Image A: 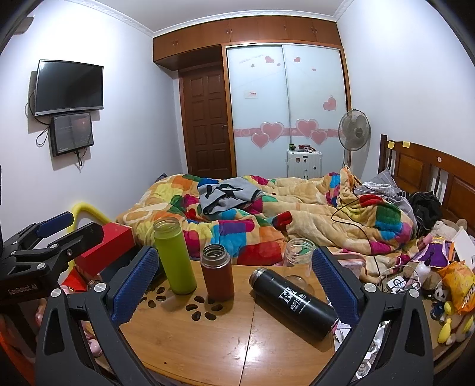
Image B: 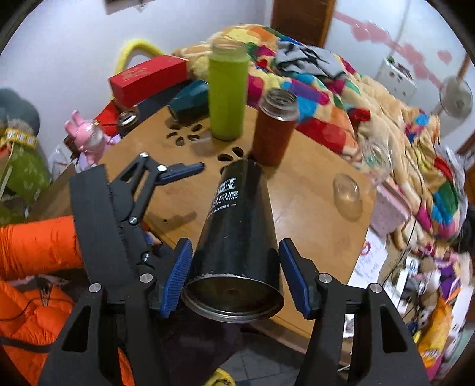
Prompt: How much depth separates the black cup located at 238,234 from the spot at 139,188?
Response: I'd say 0.17 meters.

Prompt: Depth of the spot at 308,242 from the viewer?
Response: I'd say 0.26 meters.

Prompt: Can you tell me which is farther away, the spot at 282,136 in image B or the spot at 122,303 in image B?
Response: Farther: the spot at 282,136 in image B

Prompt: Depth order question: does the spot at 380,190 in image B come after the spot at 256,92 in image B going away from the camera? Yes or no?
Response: no

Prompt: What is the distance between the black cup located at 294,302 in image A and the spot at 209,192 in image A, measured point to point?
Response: Looks like 0.80 meters.

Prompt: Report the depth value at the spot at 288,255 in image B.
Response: 0.10 meters, roughly.

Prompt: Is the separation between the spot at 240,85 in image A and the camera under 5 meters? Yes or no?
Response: yes

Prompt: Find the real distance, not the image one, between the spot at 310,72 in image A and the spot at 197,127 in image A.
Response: Around 1.91 meters.

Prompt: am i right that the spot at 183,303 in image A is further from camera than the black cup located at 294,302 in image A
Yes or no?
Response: yes

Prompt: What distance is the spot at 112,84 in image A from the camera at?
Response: Depth: 1.29 meters.

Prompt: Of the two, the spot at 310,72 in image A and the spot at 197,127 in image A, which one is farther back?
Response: The spot at 197,127 in image A sits farther back.

